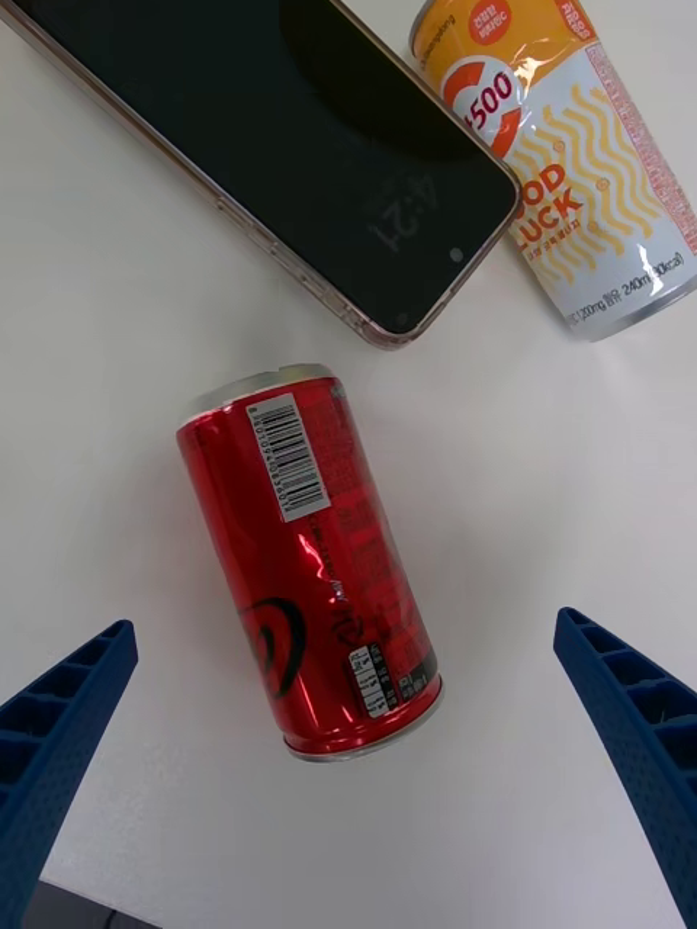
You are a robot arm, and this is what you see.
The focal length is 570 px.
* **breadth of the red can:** 5 cm.
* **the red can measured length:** 10 cm.
